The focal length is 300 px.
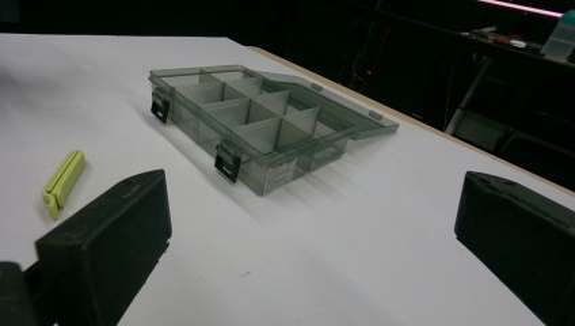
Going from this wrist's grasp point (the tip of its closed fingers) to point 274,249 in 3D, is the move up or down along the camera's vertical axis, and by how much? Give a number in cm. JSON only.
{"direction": "down", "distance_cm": 5.4}

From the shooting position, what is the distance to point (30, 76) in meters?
0.34

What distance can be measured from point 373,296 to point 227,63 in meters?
0.47

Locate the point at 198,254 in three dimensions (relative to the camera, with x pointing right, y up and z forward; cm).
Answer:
(-5.7, -6.0, 19.1)

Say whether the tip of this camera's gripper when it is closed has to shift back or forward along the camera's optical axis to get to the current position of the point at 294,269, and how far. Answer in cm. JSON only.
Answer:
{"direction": "forward", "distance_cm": 8.4}

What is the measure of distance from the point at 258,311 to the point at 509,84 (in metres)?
1.64

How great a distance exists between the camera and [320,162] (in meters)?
0.30

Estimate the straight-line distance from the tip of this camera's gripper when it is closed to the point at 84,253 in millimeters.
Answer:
75

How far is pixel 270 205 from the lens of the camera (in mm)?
243

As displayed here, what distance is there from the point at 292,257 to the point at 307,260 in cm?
1.1

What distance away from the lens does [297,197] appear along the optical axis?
0.26 m

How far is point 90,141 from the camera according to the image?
265mm

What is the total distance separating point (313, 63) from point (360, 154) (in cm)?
178.2

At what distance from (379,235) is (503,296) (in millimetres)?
95

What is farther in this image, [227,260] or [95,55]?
[95,55]

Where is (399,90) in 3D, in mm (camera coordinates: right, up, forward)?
(709, 455, 1859)

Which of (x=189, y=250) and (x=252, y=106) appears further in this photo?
(x=252, y=106)

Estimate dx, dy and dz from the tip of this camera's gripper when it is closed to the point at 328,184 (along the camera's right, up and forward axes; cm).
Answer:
(3.2, -1.4, 17.3)

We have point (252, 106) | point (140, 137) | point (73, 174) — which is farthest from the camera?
point (252, 106)

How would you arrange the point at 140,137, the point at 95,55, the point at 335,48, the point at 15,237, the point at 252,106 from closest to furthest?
the point at 15,237 < the point at 140,137 < the point at 252,106 < the point at 95,55 < the point at 335,48

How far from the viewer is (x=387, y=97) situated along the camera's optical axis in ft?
6.31

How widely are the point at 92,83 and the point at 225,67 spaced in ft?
0.54

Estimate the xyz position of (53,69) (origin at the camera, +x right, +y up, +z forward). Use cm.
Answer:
(-29.6, 11.7, 37.1)

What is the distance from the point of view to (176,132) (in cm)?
30.8

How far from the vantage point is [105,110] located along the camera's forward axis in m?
0.31

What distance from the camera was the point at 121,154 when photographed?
259 mm
